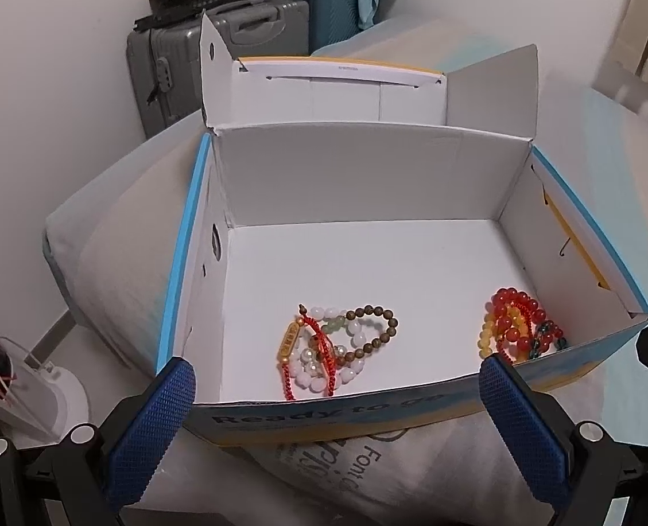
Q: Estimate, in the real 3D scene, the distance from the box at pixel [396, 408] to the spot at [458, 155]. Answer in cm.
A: 26.0
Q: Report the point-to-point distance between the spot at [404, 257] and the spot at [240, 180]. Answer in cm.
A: 18.0
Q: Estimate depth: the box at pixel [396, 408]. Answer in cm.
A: 18.3
